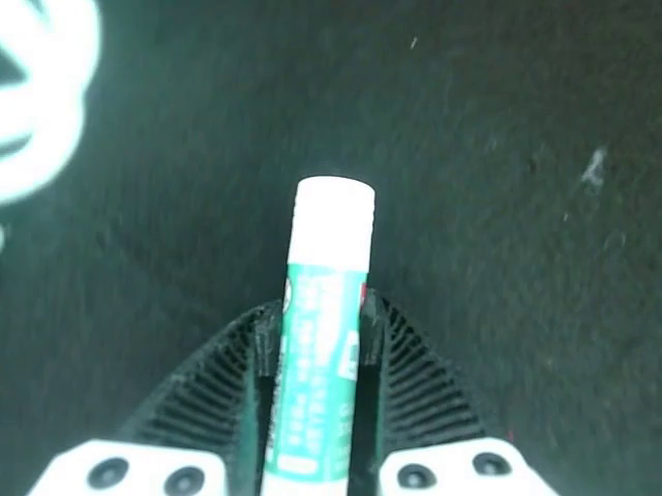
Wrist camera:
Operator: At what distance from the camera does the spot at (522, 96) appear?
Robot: approximately 15.6 cm
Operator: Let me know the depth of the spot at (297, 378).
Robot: approximately 11.8 cm
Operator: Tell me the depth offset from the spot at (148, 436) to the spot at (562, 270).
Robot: approximately 5.7 cm
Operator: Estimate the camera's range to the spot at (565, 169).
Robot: approximately 14.9 cm
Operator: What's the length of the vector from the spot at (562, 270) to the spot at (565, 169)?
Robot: approximately 3.2 cm
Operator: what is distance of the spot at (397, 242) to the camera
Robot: approximately 15.4 cm
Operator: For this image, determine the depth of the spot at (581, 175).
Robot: approximately 14.8 cm
